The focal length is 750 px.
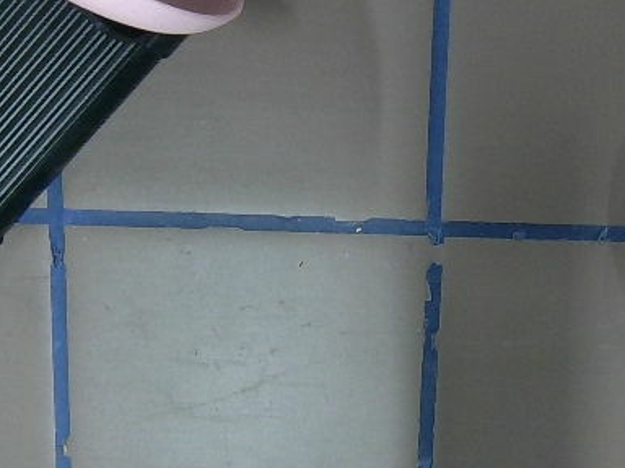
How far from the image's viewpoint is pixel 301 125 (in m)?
0.475

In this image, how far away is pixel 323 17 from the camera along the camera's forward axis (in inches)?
18.42

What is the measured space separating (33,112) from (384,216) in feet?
0.717

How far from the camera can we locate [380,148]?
18.57 inches

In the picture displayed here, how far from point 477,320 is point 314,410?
0.122 m

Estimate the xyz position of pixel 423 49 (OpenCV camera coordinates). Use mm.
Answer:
(68, -112, 463)

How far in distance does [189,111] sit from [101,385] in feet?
0.621

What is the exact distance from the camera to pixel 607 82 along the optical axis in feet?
1.490

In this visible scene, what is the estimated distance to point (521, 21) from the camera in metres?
0.456

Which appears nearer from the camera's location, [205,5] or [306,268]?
[205,5]

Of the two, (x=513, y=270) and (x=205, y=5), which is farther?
(x=513, y=270)

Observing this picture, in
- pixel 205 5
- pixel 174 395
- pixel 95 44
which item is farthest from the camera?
pixel 174 395

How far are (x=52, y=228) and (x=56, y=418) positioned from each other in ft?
0.418

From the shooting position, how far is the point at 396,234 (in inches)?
18.73

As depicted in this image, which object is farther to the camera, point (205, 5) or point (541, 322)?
point (541, 322)

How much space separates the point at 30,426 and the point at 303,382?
187 mm

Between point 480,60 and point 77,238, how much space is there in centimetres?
27.8

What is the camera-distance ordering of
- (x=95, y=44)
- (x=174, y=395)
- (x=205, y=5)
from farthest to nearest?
1. (x=174, y=395)
2. (x=95, y=44)
3. (x=205, y=5)

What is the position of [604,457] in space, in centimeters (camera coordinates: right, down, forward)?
(19.2, 14.7, 47.5)

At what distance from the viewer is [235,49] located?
18.71 inches

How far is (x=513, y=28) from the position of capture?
457 mm

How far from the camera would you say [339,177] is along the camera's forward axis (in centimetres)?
47.6

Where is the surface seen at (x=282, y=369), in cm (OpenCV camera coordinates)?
(-2.0, 8.9, 49.1)
